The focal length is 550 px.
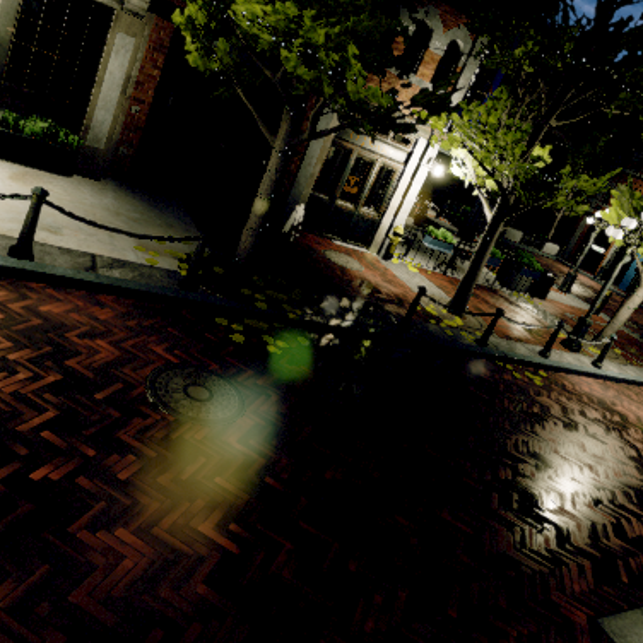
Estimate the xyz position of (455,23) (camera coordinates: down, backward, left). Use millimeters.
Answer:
(-6850, -11824, -3098)

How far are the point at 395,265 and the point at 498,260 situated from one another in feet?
11.9

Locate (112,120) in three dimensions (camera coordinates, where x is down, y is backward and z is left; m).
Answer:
(-3.68, -9.93, 3.78)

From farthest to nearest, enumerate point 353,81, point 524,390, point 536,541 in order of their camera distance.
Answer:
point 524,390 > point 353,81 > point 536,541

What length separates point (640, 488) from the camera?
796 centimetres

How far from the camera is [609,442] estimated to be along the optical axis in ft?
29.9

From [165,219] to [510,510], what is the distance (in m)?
7.33

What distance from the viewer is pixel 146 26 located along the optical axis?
9584mm

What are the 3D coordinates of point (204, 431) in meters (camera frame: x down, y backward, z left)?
(1.01, -5.30, 1.07)

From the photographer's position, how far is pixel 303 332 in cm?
822

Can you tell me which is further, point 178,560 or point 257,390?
point 257,390

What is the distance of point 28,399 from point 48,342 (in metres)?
0.94

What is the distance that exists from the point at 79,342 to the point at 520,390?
7226mm

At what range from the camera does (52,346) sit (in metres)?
5.58

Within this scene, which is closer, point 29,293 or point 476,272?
point 29,293

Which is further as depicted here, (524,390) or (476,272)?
(476,272)

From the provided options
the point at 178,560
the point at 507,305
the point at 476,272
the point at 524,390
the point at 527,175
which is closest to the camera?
the point at 178,560

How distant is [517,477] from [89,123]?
9072mm

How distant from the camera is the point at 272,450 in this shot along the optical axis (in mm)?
5447

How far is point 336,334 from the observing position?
864 centimetres

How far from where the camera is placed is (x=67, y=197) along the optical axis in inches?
354

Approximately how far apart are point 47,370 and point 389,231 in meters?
10.1

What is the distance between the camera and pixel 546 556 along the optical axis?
5.62 metres
